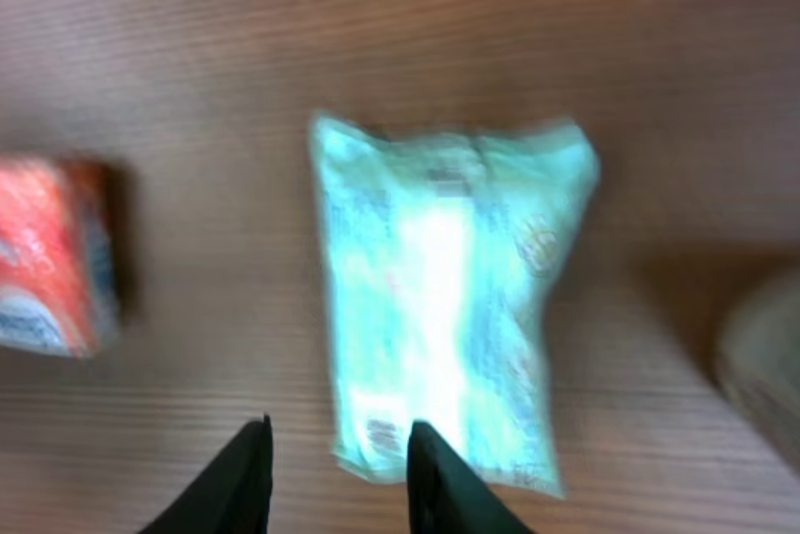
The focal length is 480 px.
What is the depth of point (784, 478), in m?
0.168
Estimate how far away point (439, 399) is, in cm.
15.6
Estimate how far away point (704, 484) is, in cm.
17.5
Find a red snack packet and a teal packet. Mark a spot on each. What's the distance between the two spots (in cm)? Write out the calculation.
Red snack packet: at (22, 202), depth: about 17.0 cm
Teal packet: at (451, 212), depth: about 13.4 cm
Offset in the image plane: about 14.4 cm
Depth offset = 17.0 - 13.4 = 3.6 cm
Total distance = sqrt(offset in the image plane^2 + depth offset^2) = sqrt(14.4^2 + 3.6^2) = 14.8 cm
